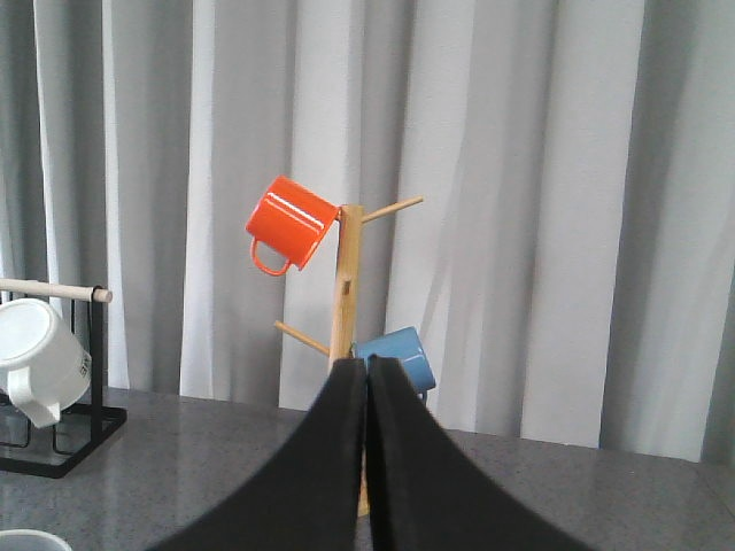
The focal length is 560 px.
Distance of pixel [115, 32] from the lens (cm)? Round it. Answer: The depth of pixel [115, 32] is 66 centimeters.
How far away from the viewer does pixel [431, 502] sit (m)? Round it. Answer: In camera coordinates, pixel [431, 502] has a depth of 0.07 meters.
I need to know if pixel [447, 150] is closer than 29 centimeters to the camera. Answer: No
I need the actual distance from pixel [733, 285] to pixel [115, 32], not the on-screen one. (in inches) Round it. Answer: In the real scene, pixel [733, 285] and pixel [115, 32] are separated by 30 inches, point to point.
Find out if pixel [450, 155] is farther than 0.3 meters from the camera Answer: Yes
